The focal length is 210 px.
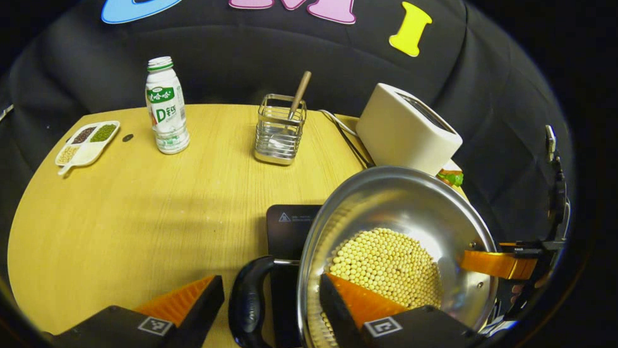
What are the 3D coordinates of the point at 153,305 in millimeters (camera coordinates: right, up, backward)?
(-83, -84, -64)

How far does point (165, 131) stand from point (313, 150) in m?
0.289

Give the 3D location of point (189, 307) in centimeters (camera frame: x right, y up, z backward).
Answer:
(-6.2, -8.4, -7.3)

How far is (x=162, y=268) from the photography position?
0.564ft

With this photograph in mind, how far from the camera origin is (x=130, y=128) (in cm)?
33.2

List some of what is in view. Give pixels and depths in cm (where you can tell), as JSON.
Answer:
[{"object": "steel pot", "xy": [405, 203], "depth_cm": 23.3}, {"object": "wire utensil holder", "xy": [279, 130]}, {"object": "round wooden table", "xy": [120, 222], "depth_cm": 18.9}, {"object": "black induction cooktop", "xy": [288, 225], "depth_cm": 21.0}, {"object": "small divided dish", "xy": [86, 143]}, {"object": "drink bottle", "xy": [166, 108], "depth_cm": 24.4}]

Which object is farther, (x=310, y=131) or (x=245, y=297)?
(x=310, y=131)

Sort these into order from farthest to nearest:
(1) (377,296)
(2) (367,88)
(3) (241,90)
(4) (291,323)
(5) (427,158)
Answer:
(2) (367,88)
(3) (241,90)
(5) (427,158)
(4) (291,323)
(1) (377,296)

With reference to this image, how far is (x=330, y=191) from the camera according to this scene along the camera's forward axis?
340 mm

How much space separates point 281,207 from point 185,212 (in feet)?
0.472

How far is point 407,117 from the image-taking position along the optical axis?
0.317 meters

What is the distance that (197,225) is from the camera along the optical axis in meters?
0.233

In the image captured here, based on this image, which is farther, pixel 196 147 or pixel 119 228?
pixel 196 147

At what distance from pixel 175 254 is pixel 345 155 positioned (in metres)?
0.379

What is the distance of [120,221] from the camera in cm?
18.9

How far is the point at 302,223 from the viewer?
8.45 inches

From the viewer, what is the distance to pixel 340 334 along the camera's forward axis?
0.079m

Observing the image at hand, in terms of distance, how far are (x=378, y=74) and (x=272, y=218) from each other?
640 mm
